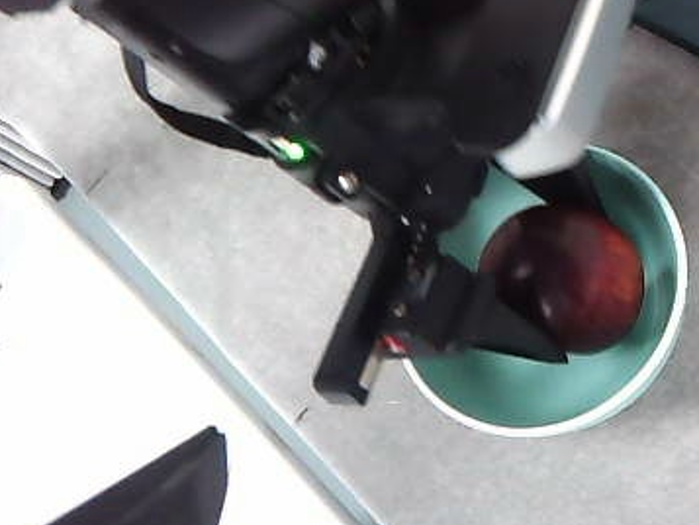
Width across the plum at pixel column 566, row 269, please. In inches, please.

2.4 in

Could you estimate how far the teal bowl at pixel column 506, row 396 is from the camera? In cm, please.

35.7 cm

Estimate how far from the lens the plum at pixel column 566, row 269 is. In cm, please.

31.8 cm

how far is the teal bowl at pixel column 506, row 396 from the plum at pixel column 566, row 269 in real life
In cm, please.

6.9 cm

